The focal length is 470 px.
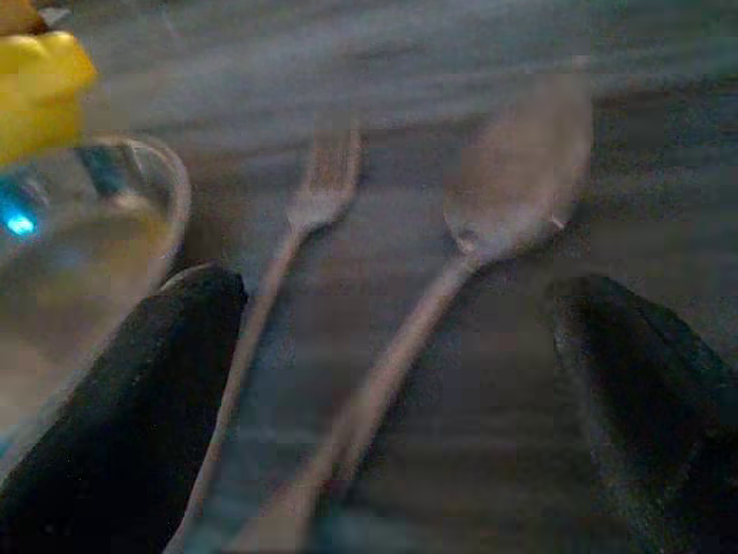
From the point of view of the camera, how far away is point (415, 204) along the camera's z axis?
0.510 feet

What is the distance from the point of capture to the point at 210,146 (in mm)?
220

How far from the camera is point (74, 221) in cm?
19.7

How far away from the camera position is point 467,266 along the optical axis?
13.2 centimetres

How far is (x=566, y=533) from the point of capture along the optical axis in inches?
3.44

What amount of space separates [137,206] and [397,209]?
108 mm

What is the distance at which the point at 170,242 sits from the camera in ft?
0.490

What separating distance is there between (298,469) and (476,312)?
6.0 centimetres

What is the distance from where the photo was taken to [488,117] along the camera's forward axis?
174 millimetres

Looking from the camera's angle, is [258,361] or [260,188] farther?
[260,188]

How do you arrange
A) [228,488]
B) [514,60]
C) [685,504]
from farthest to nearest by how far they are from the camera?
1. [514,60]
2. [228,488]
3. [685,504]

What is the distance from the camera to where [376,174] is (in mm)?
171

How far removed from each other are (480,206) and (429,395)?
6.3 cm

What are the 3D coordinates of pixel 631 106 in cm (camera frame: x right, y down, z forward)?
(8.9, -5.4, 15.6)

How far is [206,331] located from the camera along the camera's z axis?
0.262ft

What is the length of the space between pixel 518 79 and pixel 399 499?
160 millimetres

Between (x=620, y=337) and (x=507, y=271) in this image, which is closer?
(x=620, y=337)

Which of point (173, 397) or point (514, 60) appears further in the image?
point (514, 60)

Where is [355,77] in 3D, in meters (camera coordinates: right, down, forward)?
(-0.006, -0.092, 0.225)

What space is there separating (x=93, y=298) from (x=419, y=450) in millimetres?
133

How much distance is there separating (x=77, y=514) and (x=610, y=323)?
0.080m

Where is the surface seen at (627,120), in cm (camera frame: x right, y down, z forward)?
(8.6, -4.8, 15.2)

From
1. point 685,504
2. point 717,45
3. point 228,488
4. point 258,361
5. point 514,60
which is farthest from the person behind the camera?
point 514,60
